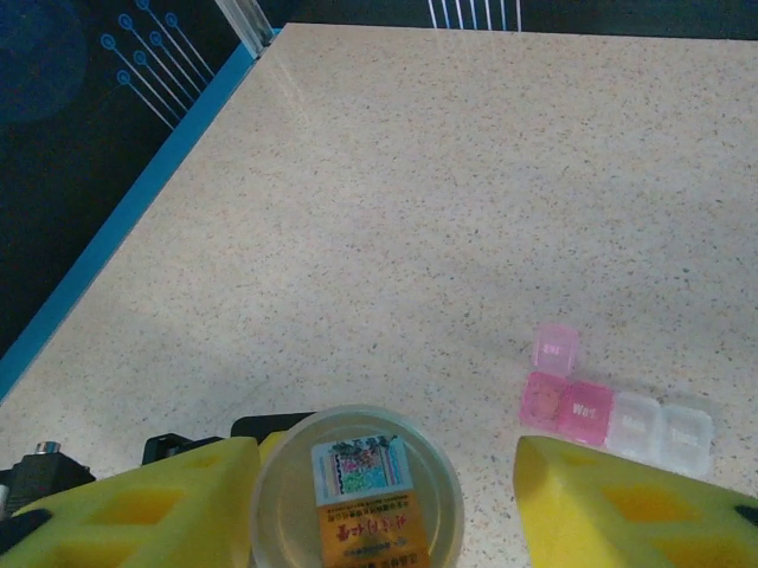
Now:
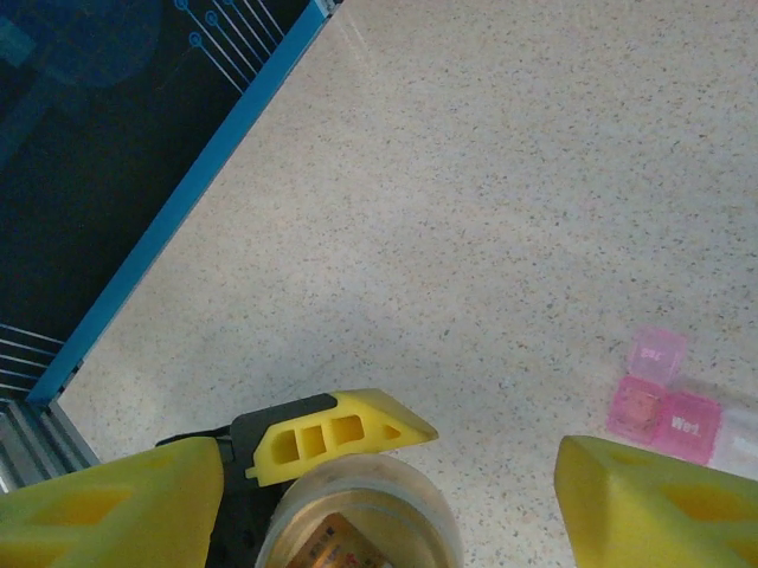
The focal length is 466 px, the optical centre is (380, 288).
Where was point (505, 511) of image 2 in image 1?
hidden
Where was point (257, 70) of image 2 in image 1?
[188, 107]
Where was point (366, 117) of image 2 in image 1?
[294, 150]
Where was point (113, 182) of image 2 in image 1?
[36, 217]
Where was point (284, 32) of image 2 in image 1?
[214, 72]
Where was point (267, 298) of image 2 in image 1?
[200, 326]
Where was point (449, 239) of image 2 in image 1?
[374, 260]
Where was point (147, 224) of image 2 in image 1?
[74, 259]
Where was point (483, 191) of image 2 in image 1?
[404, 214]
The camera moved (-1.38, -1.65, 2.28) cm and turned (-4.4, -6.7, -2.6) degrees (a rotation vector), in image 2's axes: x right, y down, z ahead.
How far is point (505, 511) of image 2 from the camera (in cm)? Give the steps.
Same point in image 1: hidden, so can't triangulate
Depth by eye ≈ 32.0 cm
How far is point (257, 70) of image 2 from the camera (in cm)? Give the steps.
Same point in image 1: (188, 107)
Lens distortion: small
Corrected for the turn = (188, 107) rotated by (4.4, 6.7, 2.6) degrees = (253, 65)
Shift in y = 65 - 70 = -5 px, too small to triangulate
Depth by eye ≈ 68.7 cm
